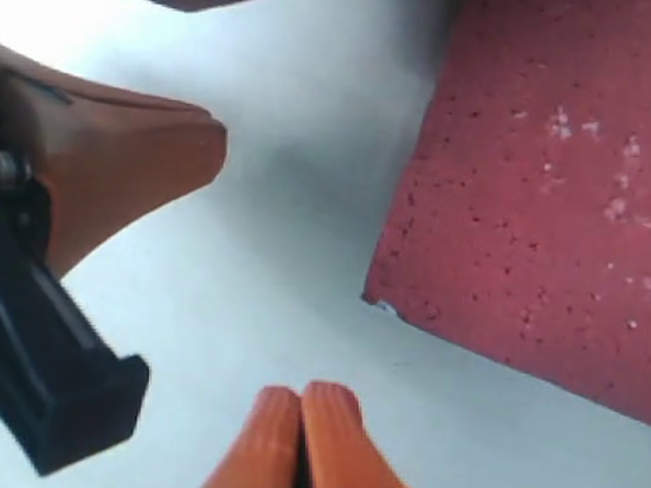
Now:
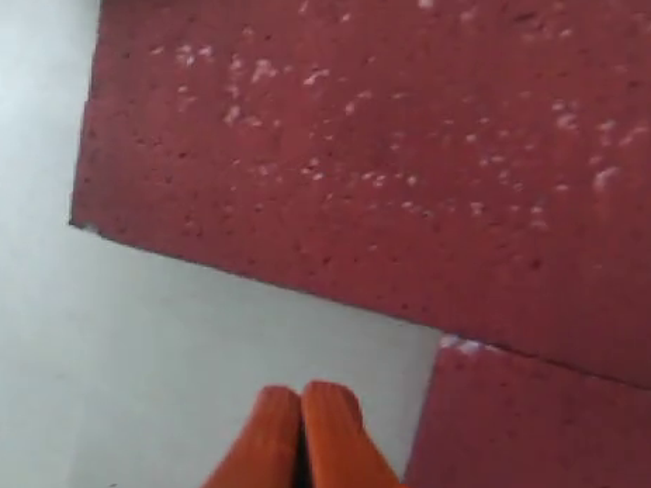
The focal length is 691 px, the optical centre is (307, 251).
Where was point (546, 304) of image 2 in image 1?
out of view
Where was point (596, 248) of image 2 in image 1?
out of view
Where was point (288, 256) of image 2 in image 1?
out of view
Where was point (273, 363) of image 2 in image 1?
[539, 463]
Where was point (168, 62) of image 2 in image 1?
[532, 131]
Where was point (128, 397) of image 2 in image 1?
hidden
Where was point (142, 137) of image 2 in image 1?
[480, 216]
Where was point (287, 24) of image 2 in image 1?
out of view
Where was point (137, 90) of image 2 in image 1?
[483, 159]
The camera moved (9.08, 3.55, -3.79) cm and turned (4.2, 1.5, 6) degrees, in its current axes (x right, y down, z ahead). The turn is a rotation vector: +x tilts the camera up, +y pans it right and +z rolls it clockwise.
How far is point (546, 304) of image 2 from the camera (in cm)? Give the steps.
Match in image 1: out of view, so can't triangulate
Depth: about 18.5 cm
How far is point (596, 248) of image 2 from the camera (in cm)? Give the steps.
Match in image 1: out of view, so can't triangulate
Depth: about 17.9 cm
